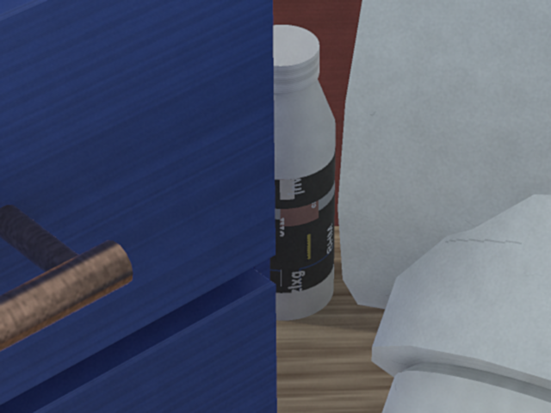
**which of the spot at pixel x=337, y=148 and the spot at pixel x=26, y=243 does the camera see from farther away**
spot at pixel x=337, y=148

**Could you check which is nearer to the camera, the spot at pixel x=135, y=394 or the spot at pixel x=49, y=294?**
spot at pixel x=49, y=294

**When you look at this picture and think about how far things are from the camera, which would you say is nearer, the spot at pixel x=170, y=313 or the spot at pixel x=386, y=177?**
spot at pixel x=386, y=177

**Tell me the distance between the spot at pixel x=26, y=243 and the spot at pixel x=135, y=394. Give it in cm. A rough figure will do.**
9

